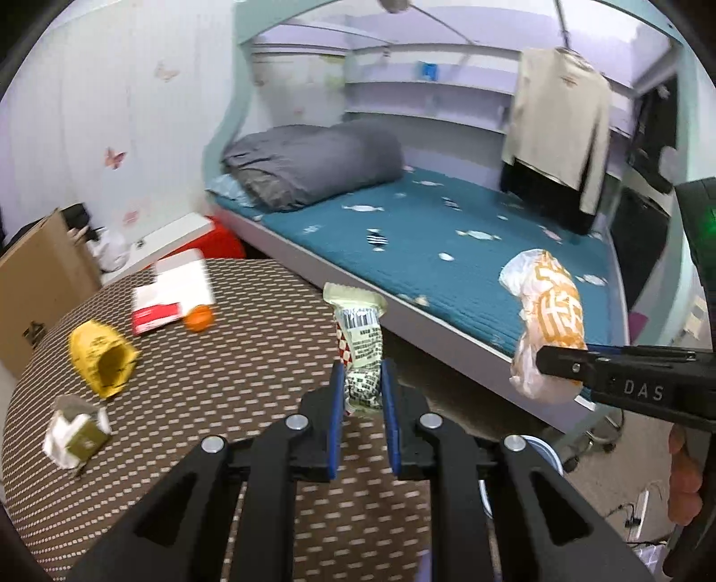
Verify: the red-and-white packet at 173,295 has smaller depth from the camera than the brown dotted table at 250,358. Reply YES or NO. NO
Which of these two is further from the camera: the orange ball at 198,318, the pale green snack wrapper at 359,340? the orange ball
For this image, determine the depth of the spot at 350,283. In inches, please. 33.1 in
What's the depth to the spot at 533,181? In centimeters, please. 105.5 cm
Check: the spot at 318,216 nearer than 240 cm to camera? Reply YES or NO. YES
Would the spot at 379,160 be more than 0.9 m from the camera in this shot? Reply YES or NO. YES
